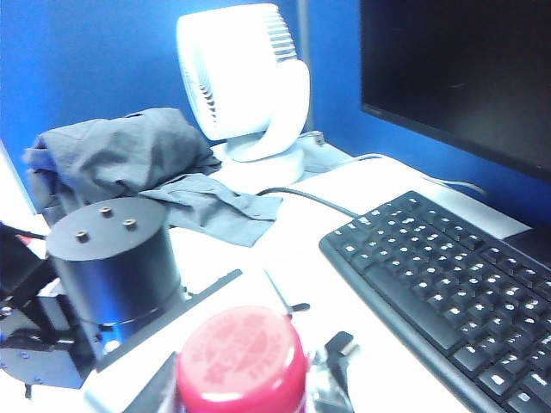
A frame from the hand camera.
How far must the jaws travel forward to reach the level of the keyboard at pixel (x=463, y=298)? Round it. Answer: 20 centimeters
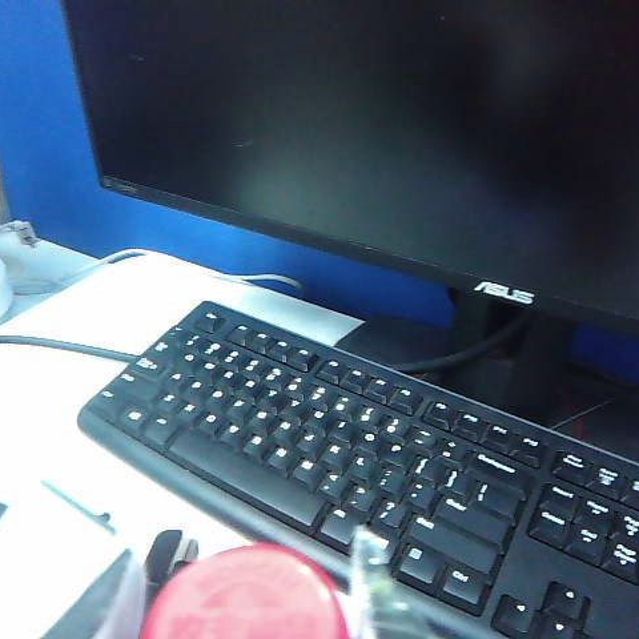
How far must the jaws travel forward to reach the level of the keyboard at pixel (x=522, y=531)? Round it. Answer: 16 centimeters
